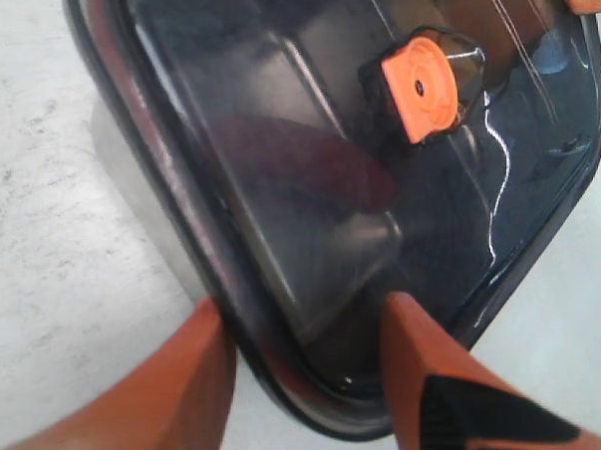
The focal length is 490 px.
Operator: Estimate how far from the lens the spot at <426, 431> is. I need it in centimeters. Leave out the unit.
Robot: 8.5
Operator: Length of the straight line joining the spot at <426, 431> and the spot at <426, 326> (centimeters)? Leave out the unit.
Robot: 2.0
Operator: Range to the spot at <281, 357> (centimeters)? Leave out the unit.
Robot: 11.4
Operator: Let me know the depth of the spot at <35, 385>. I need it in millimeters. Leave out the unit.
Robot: 149
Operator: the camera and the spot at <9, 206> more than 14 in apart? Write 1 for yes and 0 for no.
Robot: 0
